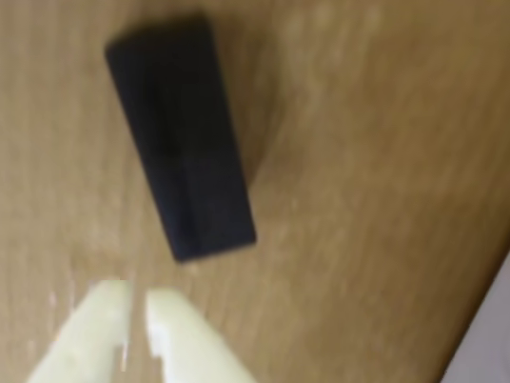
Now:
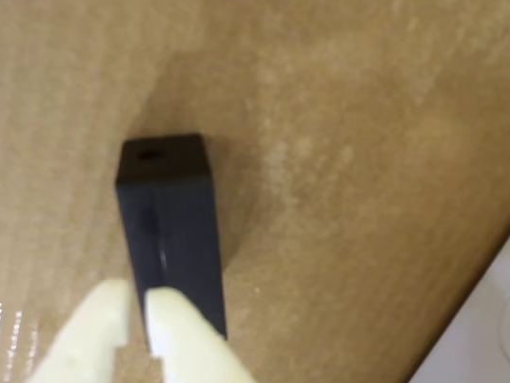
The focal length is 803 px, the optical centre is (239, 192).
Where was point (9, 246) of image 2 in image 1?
[25, 172]
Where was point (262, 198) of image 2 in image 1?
[283, 87]
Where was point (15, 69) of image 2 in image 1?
out of view
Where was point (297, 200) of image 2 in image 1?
[323, 85]
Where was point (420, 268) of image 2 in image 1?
[483, 156]
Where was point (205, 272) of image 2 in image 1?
[214, 158]
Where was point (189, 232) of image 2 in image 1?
[188, 109]
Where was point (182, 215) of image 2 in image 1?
[175, 88]
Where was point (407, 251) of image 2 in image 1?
[464, 135]
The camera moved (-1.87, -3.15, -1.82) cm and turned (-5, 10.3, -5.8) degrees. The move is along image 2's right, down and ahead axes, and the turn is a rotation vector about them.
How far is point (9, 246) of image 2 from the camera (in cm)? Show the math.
Same point in image 1: (25, 172)
Lens distortion: small
Corrected for the turn = (25, 172) rotated by (5, -10.3, 5.8) degrees = (-134, 67)
Shift in y = 67 − 246 = -179 px
Pixels from centre = 67 − 192 = -125 px
Depth = (focal length × move down − pixels from centre × move ahead) ÷ shift = (803 × (-3.15) − (-125) × (-1.82)) ÷ (-179) = (-2529.45 − 227.5) ÷ (-179) = -2756.95 ÷ (-179) = 15.4 cm
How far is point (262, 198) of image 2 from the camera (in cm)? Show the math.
Same point in image 1: (283, 87)
Lens distortion: small
Corrected for the turn = (283, 87) rotated by (5, -10.3, 5.8) degrees = (152, 12)
Shift in y = 12 − 198 = -186 px
Pixels from centre = 12 − 192 = -180 px
Depth = (focal length × move down − pixels from centre × move ahead) ÷ shift = (803 × (-3.15) − (-180) × (-1.82)) ÷ (-186) = (-2529.45 − 327.6) ÷ (-186) = -2857.05 ÷ (-186) = 15.4 cm
